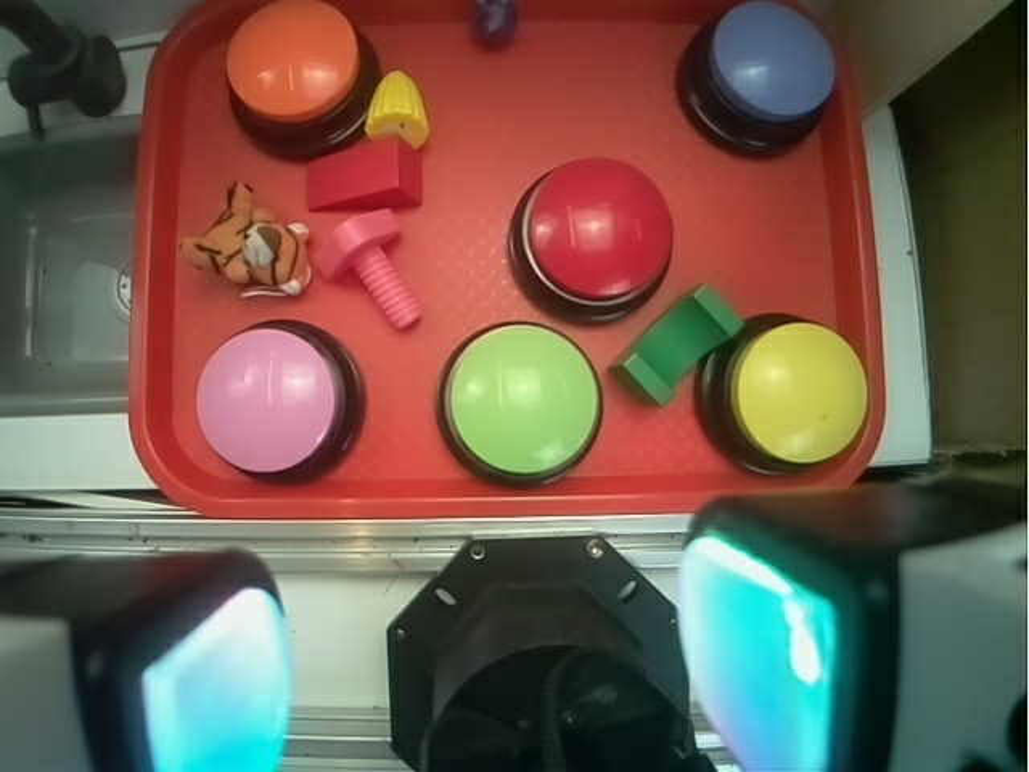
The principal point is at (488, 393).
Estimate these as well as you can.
> Using a camera-centered coordinate system with x right, y up, z backward, where is the red wedge, in cm?
(-6.4, 11.4, -27.7)
> What is the camera-relative position of the tiger, in cm, with the axes x right, y up, z backward?
(-12.1, 7.5, -25.9)
> Report x, y, z in cm for the orange button, relative to the camera, with axes x right, y up, z backward.
(-9.9, 16.7, -25.8)
> What is the position of the pink screw in cm, measured from the camera along the axes x right, y up, z backward?
(-5.8, 6.4, -26.8)
